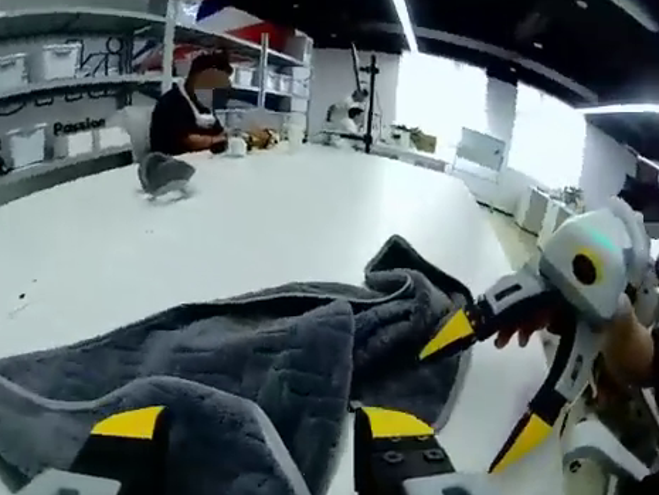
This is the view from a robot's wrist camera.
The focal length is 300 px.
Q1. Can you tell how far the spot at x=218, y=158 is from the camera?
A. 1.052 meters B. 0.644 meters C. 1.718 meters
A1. A.

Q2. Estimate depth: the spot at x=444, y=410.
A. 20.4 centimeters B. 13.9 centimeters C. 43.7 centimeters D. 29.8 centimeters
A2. A.

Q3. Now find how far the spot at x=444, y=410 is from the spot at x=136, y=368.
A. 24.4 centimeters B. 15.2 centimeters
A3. A.

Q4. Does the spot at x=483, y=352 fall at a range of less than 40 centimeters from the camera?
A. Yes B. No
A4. A.

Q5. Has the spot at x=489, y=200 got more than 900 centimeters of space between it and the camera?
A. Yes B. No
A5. B.

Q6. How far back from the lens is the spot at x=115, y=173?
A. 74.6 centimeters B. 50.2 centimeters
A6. A.

